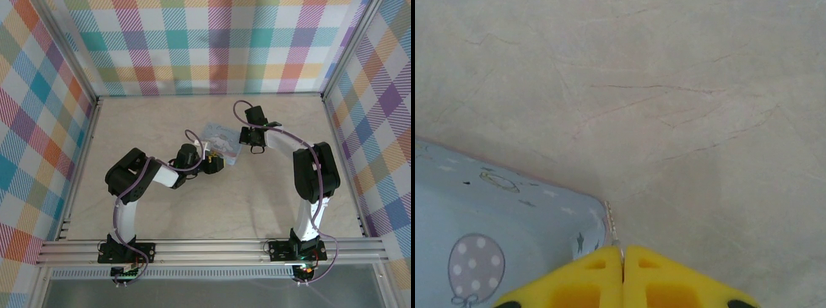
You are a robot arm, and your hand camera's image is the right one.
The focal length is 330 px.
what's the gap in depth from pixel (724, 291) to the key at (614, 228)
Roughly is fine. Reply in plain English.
Just about 3 inches.

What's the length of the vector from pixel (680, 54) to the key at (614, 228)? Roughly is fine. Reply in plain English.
The distance is about 3 inches.

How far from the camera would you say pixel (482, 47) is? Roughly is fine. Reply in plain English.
Looks like 7 inches.

